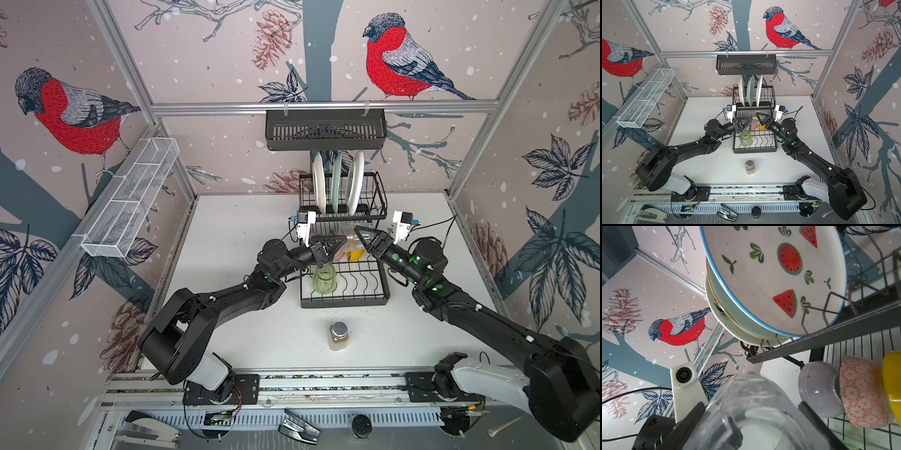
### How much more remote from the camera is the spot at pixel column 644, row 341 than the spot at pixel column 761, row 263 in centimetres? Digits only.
50.9

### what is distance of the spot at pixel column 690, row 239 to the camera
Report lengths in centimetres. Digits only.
57.2

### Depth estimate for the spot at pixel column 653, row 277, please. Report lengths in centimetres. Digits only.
72.7

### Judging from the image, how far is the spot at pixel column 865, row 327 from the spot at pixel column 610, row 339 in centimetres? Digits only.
91.1

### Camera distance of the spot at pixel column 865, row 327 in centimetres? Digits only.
8.9

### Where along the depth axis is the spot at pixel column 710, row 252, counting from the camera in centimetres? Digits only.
10.3

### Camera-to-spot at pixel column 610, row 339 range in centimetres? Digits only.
60.0

